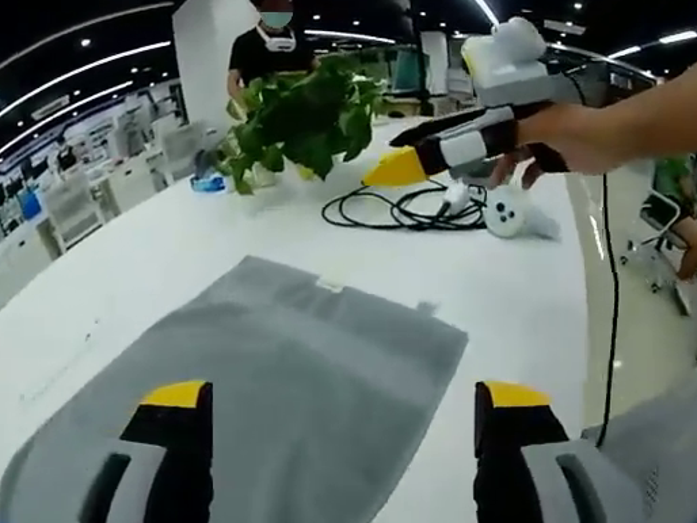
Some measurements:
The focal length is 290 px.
Question: Which is the far one, the grey towel at (284,386) or the white worktop at (528,291)? Return JSON.
Answer: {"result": "white worktop"}

Question: Which object lies further away from the lens, the spot at (155,178) or the spot at (586,378)? Return JSON.
Answer: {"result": "spot at (155,178)"}

Question: Give me the depth of the spot at (334,187). I need it in centimetres. A rough figure will do. Return JSON.
Answer: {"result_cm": 65}

Question: Depth check: is the spot at (148,221) in front of the spot at (488,347) from the camera's point of view? Return JSON.
Answer: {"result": false}

